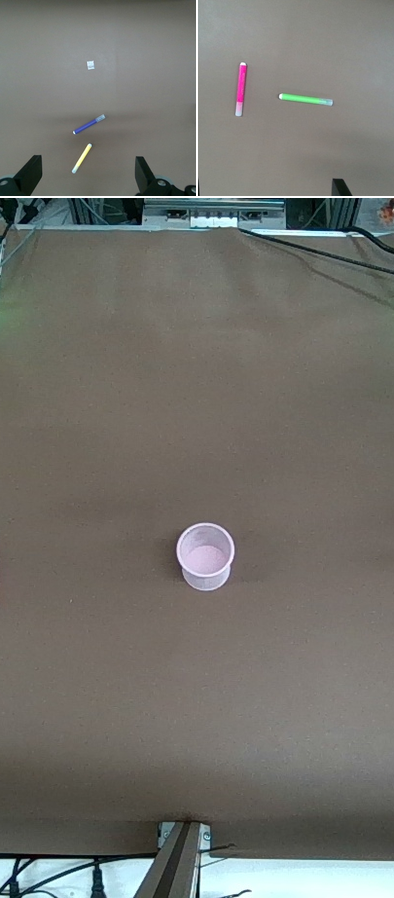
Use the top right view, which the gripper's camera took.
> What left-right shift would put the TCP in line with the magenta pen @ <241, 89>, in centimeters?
8.8 to the left
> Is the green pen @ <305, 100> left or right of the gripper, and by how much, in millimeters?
71 to the right
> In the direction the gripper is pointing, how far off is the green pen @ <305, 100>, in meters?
0.405
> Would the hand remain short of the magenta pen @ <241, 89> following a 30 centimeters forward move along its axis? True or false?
True
